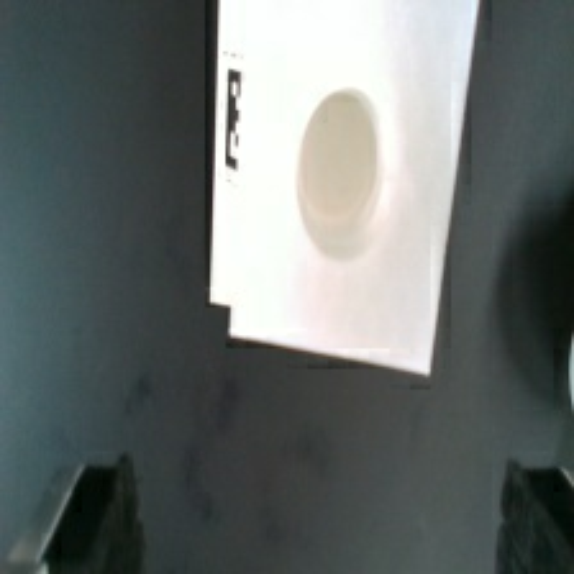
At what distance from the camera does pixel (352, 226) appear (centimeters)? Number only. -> 16.7
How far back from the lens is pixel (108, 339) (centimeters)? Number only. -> 17.7
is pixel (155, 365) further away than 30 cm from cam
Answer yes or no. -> No.
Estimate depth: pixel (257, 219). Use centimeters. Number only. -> 16.8
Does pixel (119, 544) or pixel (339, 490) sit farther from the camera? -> pixel (339, 490)
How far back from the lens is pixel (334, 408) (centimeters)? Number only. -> 18.3
